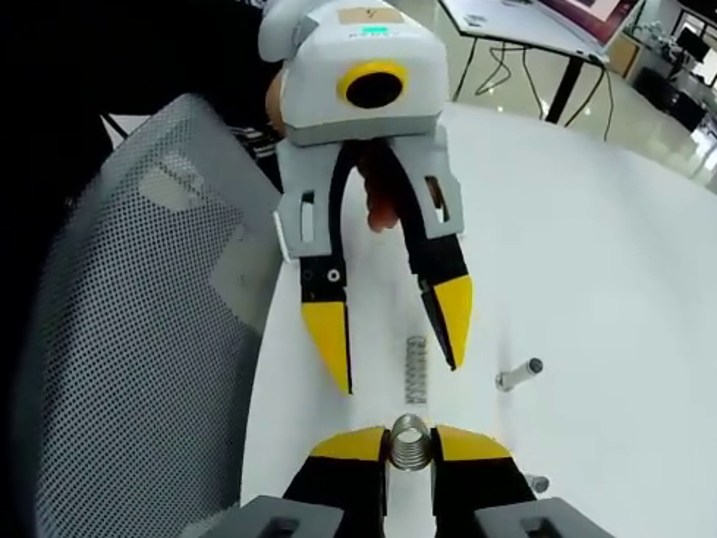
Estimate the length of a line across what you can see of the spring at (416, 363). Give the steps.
Physical span ≈ 5.6 cm
Endpoints: (416, 336), (416, 405)
Span in pixels = 405 − 336 = 69 px
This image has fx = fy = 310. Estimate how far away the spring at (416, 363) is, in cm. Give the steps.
Distance = focal length × physical span ÷ span in pixels = 310 × 5.6 ÷ 69 = 25.2 cm
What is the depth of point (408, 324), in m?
0.26
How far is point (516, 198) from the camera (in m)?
0.34
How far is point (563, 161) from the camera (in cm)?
38.3
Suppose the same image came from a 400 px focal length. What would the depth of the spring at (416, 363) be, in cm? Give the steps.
Distance = focal length × physical span ÷ span in pixels = 400 × 5.6 ÷ 69 = 32.5 cm
